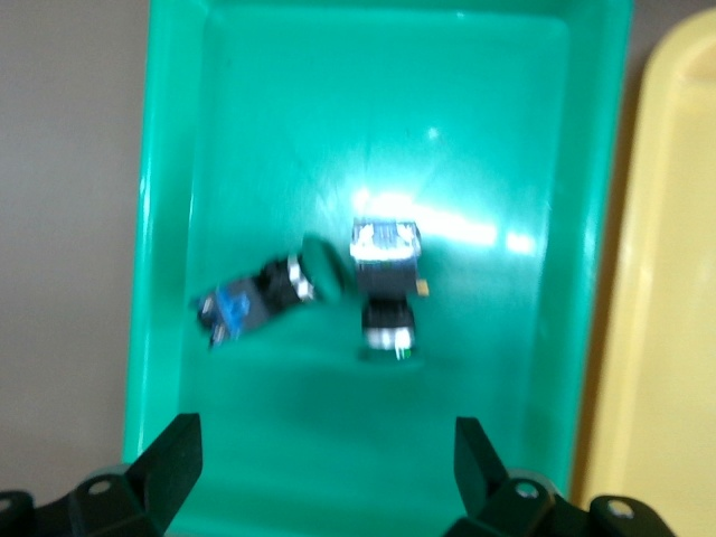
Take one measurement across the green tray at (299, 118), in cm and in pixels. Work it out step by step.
True size: about 25.0 cm
Opposite edges: (137, 251), (596, 278)
Size in the image = sqrt((596 - 137)^2 + (278 - 251)^2) = 460 px
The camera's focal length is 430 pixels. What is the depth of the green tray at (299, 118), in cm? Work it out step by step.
Depth = focal length * true size / size in the image = 430 * 25.0 / 460 = 23.4 cm
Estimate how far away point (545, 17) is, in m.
0.24
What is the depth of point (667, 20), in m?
0.23
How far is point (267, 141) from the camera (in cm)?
26.0
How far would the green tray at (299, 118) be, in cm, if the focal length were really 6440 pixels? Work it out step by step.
Depth = focal length * true size / size in the image = 6440 * 25.0 / 460 = 350.0 cm
